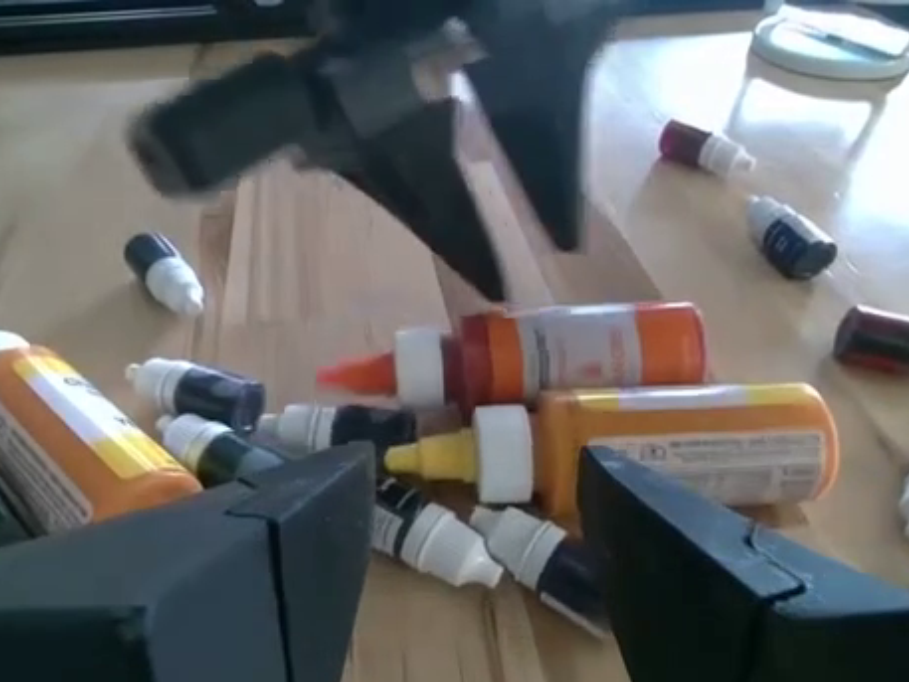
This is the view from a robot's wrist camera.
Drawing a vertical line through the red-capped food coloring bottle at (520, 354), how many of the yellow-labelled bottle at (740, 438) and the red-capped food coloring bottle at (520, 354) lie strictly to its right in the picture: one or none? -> One.
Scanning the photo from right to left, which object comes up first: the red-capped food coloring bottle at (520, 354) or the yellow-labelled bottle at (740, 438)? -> The yellow-labelled bottle.
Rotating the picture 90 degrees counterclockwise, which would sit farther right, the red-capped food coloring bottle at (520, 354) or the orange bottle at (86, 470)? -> The orange bottle.
